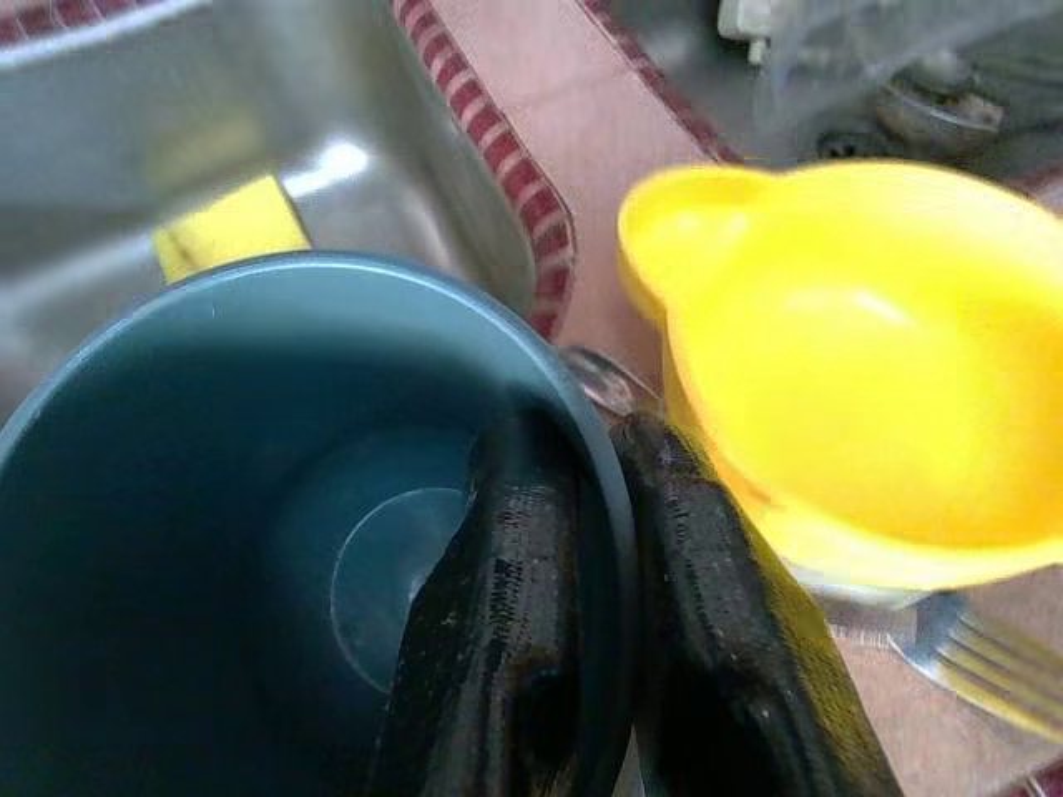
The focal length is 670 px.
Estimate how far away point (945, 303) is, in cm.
18.5
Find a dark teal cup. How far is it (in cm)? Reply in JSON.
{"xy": [235, 477], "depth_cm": 10.1}
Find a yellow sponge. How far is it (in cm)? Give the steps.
Position in the image: (253, 220)
Endpoints: (159, 254), (293, 209)
Size in the image = √((293 - 159)² + (254 - 209)²) = 141 px
Real size ≈ 9.3 cm
Distance from the camera = focal length × real size / size in the image = 670 × 9.3 / 141 = 44.2 cm
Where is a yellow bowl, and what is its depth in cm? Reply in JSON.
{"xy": [857, 316], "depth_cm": 19.7}
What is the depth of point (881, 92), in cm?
44.7
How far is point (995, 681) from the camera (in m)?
0.174
